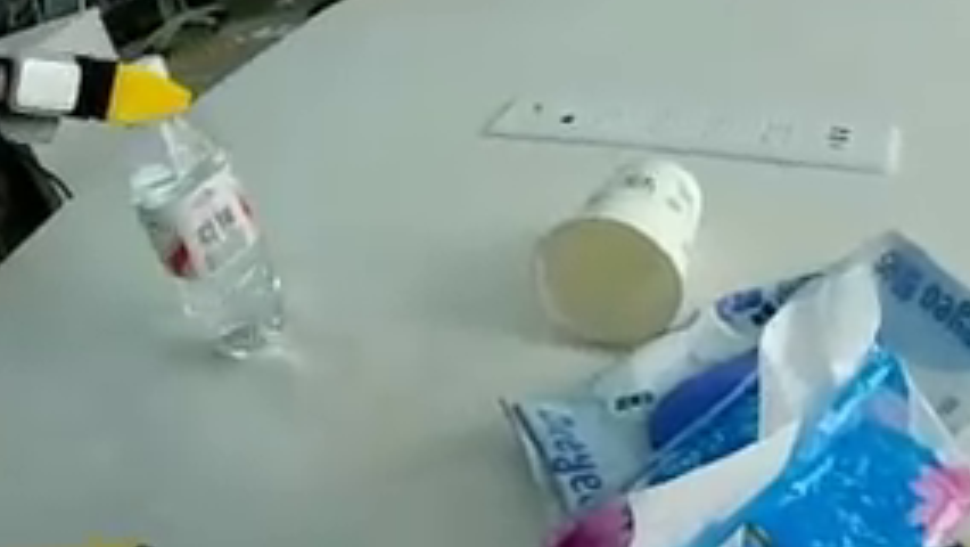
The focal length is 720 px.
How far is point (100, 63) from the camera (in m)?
0.271
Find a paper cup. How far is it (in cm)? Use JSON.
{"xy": [613, 264], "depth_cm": 33.5}
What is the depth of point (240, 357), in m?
0.411
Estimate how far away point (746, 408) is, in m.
0.264
